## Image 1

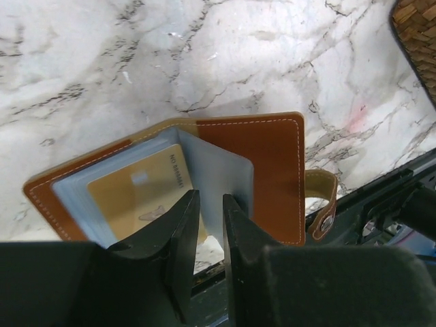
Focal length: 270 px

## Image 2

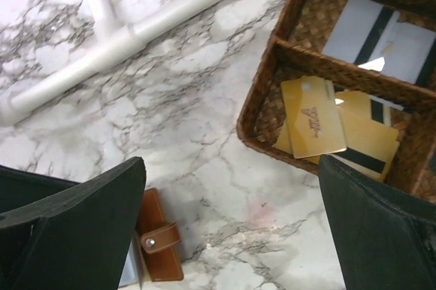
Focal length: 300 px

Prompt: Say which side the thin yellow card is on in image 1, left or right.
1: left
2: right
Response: 1: left

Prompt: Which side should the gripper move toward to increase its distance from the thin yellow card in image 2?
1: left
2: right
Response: 1: left

